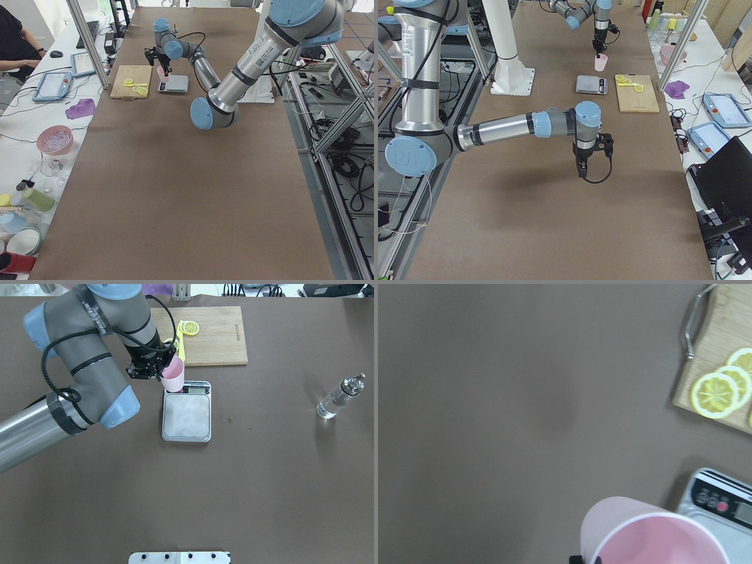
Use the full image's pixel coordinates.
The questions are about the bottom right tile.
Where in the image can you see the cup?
[653, 541]

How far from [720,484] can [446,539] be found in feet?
1.14

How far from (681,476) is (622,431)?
100 mm

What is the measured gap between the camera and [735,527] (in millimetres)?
352

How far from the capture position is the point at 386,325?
0.31 m

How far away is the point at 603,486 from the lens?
0.34 meters

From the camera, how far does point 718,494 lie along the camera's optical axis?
0.35 meters

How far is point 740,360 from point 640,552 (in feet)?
0.90

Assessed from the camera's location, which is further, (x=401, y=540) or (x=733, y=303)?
(x=733, y=303)

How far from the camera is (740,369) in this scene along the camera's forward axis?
0.34 metres

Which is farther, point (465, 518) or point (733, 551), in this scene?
point (733, 551)

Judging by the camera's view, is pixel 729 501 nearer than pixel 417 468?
No

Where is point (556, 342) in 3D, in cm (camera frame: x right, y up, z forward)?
(-1.1, 10.2, 33.3)

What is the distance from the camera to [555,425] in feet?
1.10

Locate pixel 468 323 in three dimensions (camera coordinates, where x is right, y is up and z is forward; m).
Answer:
(-0.113, 0.120, 0.319)

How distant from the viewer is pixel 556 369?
0.33m

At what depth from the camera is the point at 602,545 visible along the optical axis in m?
0.16

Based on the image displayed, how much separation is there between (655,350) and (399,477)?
346mm
